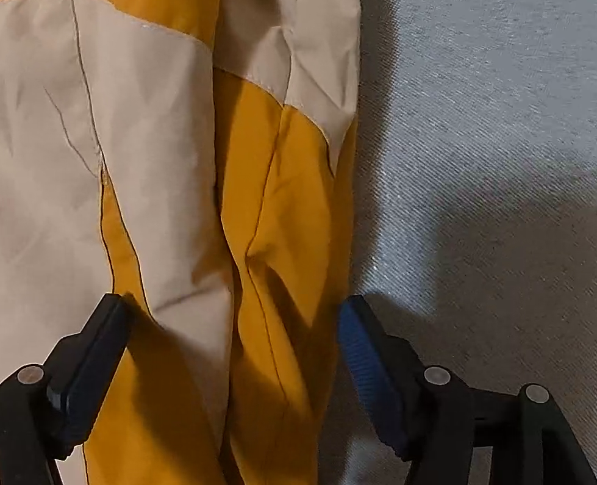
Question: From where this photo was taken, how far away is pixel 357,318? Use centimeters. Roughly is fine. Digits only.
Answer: 11

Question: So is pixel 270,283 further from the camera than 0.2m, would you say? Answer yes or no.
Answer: no

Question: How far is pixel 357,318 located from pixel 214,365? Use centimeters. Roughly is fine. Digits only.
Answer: 5

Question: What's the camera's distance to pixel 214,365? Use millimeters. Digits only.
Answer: 115

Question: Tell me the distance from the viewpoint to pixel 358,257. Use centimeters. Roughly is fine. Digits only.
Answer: 13

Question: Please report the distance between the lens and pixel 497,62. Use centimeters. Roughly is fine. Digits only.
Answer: 11

